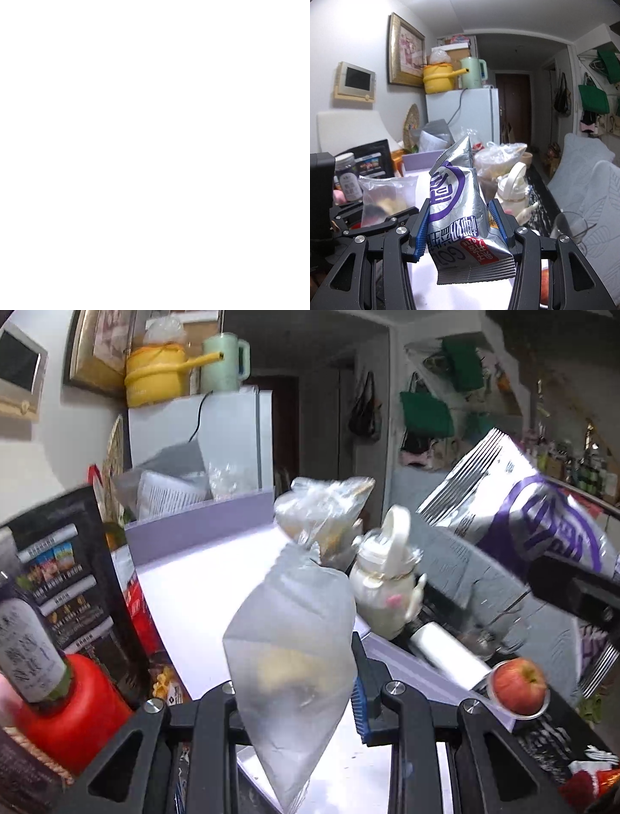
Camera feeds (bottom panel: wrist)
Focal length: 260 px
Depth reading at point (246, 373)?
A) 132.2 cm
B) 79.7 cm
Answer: B)
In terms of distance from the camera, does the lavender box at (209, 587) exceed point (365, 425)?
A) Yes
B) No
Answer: B)
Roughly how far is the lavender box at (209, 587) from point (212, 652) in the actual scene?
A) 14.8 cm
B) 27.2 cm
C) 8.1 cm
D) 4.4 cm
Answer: C)
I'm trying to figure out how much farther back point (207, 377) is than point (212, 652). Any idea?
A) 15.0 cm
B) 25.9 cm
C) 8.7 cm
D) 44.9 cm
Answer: D)
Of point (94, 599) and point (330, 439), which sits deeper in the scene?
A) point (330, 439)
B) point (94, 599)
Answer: A)
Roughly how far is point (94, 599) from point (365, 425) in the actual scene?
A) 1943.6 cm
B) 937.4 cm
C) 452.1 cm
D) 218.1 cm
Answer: D)
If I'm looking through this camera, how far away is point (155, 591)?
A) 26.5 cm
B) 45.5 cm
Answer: A)
